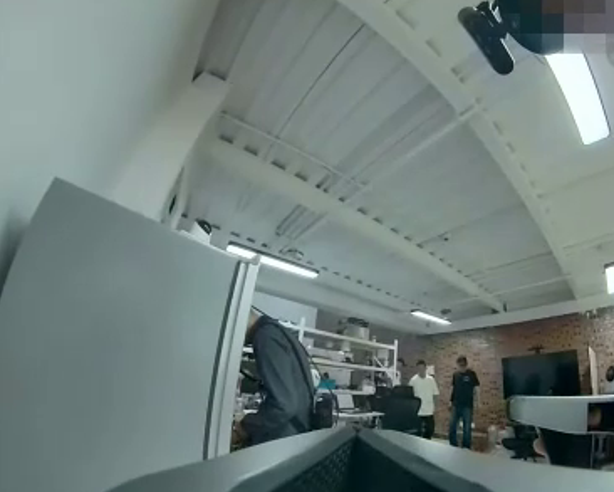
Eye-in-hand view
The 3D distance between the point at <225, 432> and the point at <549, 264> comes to 4.1 m.
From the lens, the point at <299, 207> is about 2.9 m away.
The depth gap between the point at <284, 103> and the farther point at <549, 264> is 0.8 m.
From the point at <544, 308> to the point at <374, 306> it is 3.2 m.
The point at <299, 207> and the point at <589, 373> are 4.9 m apart.
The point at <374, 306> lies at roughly 4.5 m from the camera.
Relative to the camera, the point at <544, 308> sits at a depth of 3.2 m.
